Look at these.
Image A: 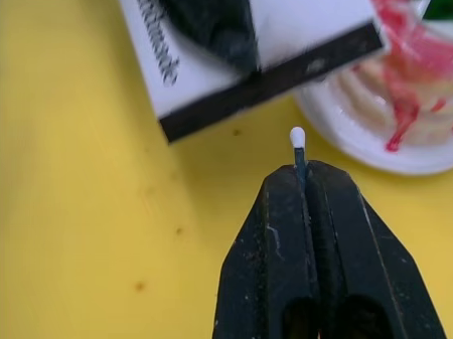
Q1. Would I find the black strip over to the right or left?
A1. Right.

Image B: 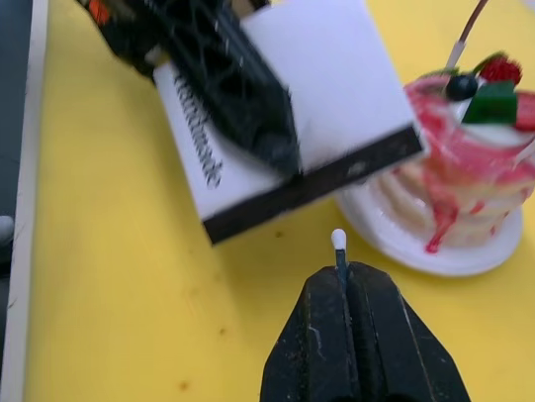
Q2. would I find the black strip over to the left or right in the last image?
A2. Right.

